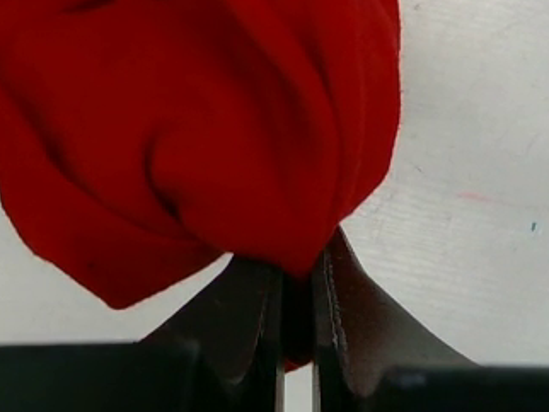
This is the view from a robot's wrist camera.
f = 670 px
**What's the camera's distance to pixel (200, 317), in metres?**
Its depth is about 0.092 m.

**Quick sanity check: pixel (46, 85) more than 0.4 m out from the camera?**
No.

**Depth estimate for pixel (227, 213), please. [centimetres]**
13.5 cm.

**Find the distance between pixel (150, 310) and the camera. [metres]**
Looks like 0.297 m.

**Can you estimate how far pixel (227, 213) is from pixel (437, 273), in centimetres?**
The distance is about 19.0 cm.

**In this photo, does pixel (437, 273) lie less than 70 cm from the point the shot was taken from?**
Yes.

